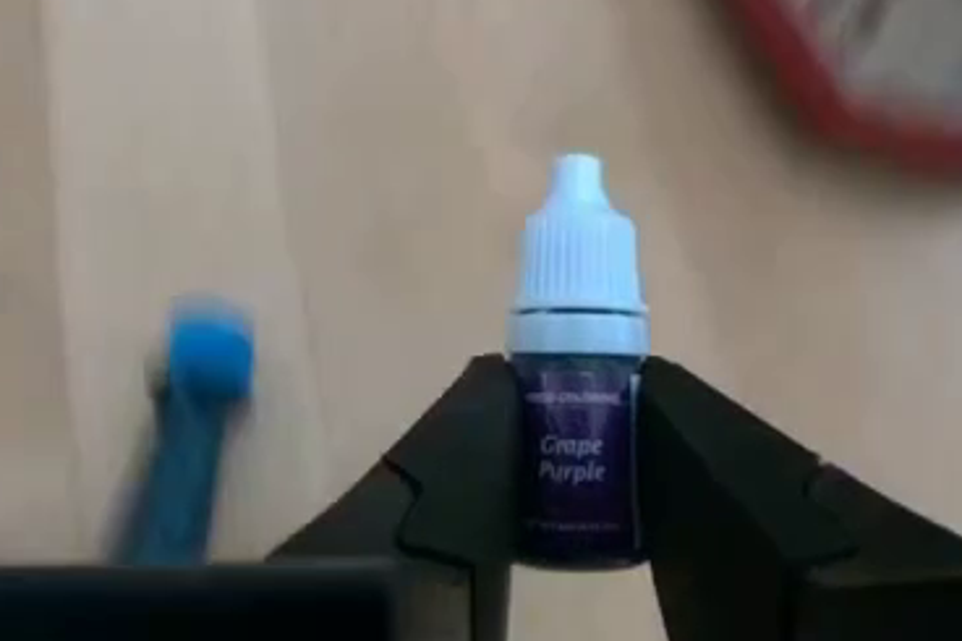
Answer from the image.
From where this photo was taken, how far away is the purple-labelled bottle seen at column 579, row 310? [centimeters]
Around 9.3 centimeters.
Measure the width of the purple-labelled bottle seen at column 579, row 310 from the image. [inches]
Looks like 0.5 inches.
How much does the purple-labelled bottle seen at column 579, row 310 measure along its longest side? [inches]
It comes to about 1.9 inches.
